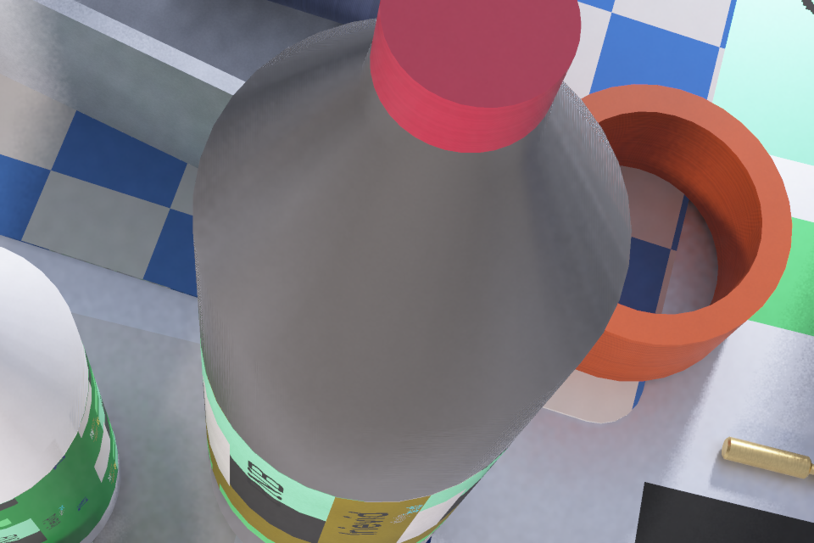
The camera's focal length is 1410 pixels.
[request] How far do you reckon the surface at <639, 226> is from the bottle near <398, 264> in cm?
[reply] 31.7 centimetres.
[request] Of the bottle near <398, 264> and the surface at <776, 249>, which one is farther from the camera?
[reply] The surface at <776, 249>.
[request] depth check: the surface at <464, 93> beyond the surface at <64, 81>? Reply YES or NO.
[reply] NO.
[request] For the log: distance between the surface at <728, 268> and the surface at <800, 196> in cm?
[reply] 5.4 centimetres.
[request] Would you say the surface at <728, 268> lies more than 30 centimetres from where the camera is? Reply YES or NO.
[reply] YES.
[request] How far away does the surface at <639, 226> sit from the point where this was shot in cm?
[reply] 54.2 centimetres.
